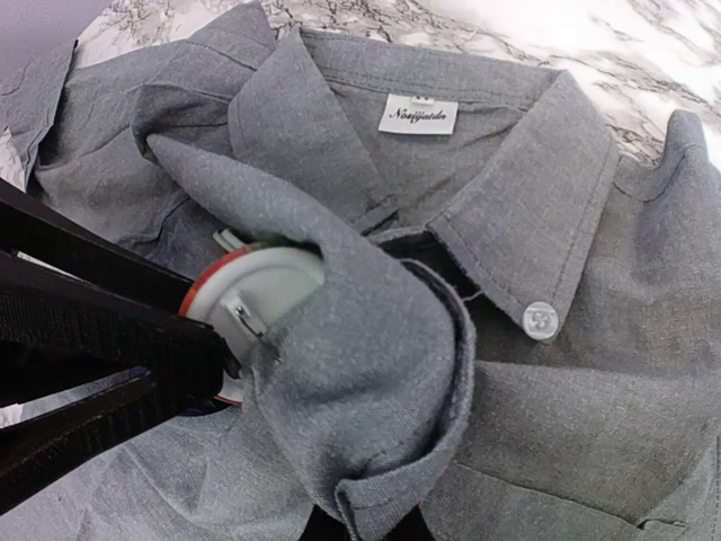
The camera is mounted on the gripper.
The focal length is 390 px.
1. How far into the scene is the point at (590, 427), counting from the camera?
8.7cm
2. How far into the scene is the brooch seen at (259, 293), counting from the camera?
7.5cm
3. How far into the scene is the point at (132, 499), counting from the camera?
13.0cm
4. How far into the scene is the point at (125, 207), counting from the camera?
18.1cm
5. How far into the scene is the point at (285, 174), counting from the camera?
14.4cm
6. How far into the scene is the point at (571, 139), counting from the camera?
12.8cm
